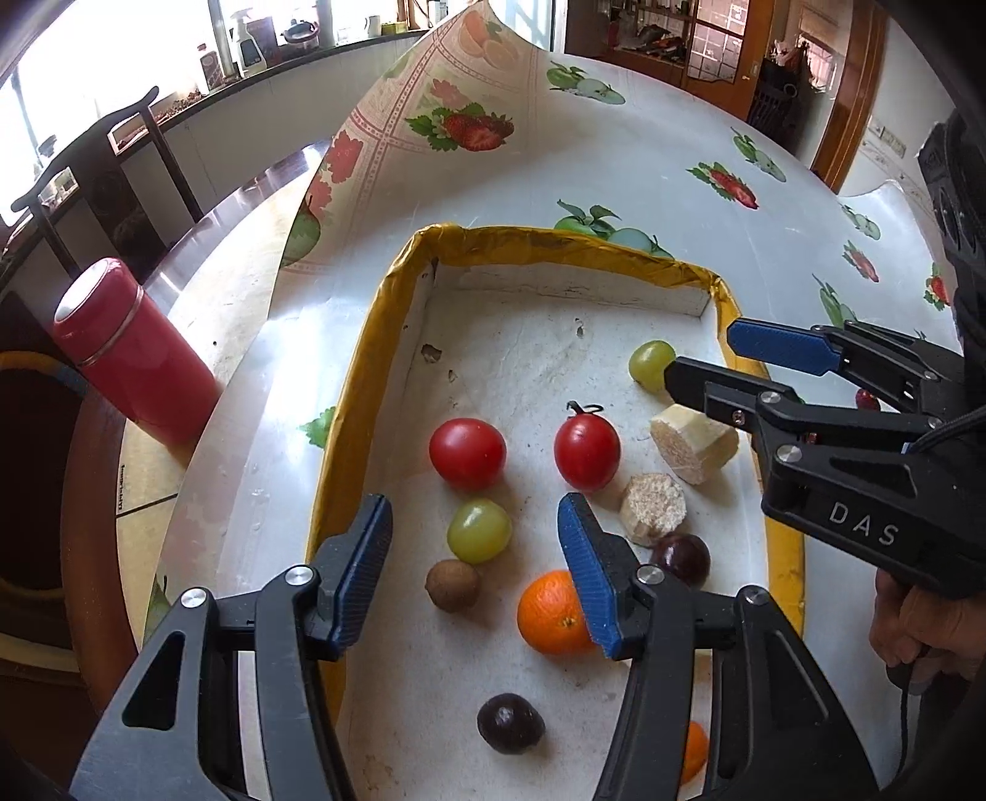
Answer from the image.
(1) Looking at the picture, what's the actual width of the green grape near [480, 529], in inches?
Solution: 0.9 in
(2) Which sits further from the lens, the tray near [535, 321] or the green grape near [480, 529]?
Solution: the tray
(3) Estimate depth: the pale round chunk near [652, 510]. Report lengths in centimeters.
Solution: 13.6 cm
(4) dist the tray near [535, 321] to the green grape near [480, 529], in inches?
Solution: 4.6 in
